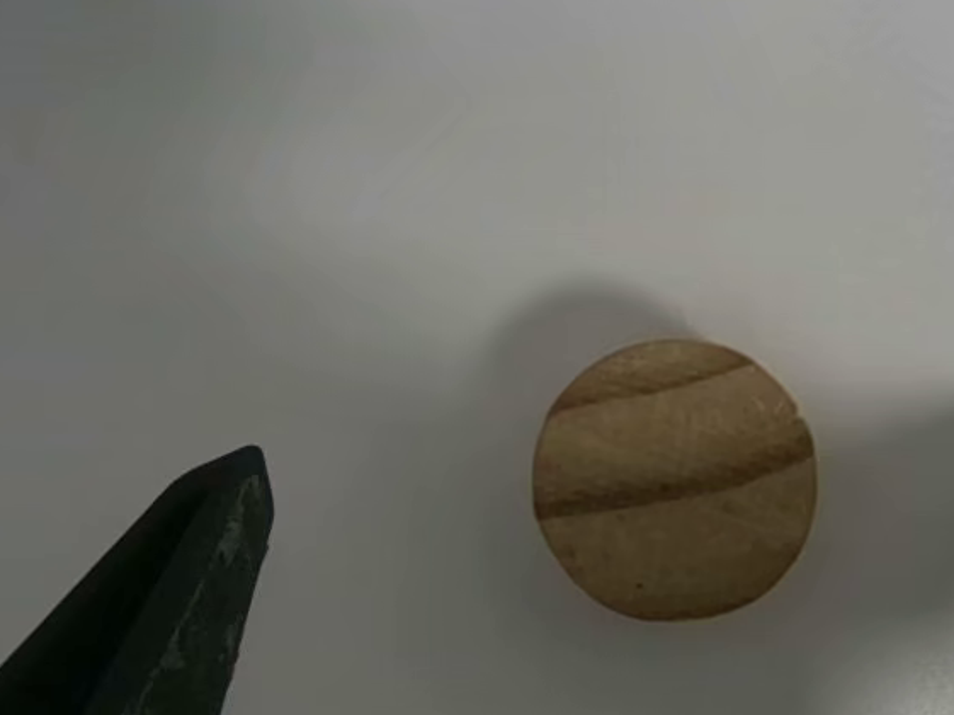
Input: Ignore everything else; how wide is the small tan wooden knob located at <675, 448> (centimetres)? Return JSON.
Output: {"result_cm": 3.2}
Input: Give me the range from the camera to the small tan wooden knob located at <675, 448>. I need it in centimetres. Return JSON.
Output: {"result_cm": 12.4}
